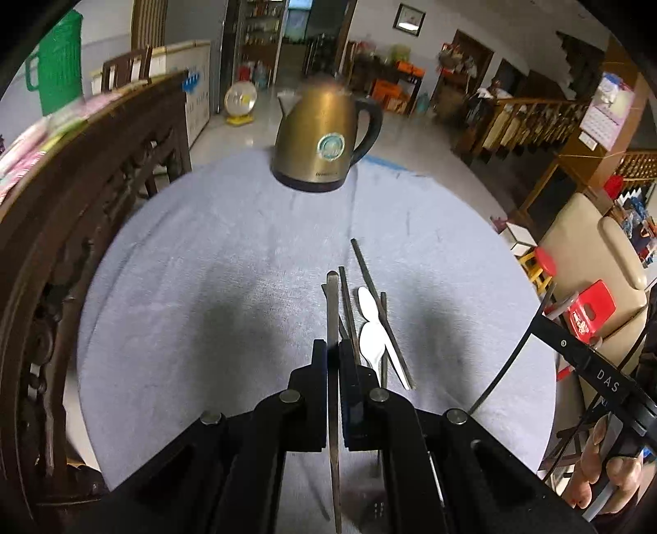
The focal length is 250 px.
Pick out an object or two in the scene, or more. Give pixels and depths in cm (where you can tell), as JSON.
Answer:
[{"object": "grey tablecloth", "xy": [205, 288], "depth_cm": 31.4}, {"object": "dark chopstick", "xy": [332, 304]}, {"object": "gold electric kettle", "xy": [324, 139], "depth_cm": 39.0}]

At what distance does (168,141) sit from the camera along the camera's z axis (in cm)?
48.6

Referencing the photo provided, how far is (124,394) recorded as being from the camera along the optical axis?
20.7 cm

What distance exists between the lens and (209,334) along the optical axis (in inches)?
11.01

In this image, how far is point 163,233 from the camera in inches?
13.80

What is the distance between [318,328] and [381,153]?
2.14 m

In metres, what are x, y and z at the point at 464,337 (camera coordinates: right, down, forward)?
(0.213, 0.086, 0.349)

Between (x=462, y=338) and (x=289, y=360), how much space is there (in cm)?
26.3

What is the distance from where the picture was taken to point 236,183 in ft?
1.48

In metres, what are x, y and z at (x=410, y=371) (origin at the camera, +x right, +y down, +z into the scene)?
(0.107, 0.116, 0.303)

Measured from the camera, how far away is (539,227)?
159.2 cm

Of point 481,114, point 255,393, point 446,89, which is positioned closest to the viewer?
point 255,393

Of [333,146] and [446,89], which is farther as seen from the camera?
[446,89]

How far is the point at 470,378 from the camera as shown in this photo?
310 millimetres

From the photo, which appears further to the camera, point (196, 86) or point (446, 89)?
point (446, 89)

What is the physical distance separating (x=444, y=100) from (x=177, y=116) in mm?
4753

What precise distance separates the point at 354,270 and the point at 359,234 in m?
0.08

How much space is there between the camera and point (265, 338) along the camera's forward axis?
0.962 ft
